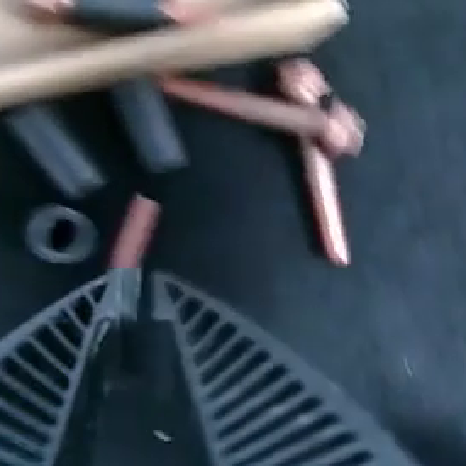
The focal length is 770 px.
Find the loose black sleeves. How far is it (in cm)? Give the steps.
Position in the image: (53, 148)
Edge pixels: (21, 109), (91, 192)
Size in the image = sqrt((91 - 21)^2 + (192 - 109)^2) = 109 px
Real size ≈ 3.7 cm
Depth = focal length * real size / size in the image = 770 * 3.7 / 109 = 26.1 cm
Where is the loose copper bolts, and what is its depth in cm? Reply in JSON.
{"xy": [324, 192], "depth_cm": 28.5}
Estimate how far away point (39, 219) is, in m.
0.27
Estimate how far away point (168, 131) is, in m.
0.27
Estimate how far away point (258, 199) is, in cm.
28.6
